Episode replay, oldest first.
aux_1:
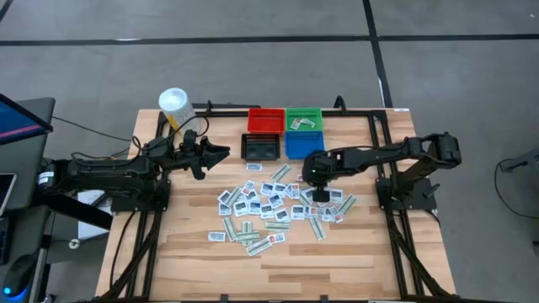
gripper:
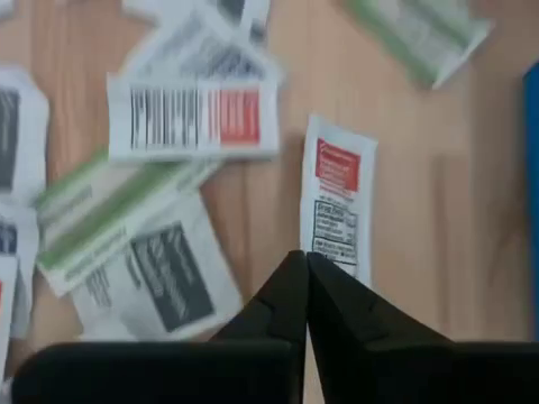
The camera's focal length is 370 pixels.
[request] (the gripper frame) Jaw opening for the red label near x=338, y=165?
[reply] 18 mm
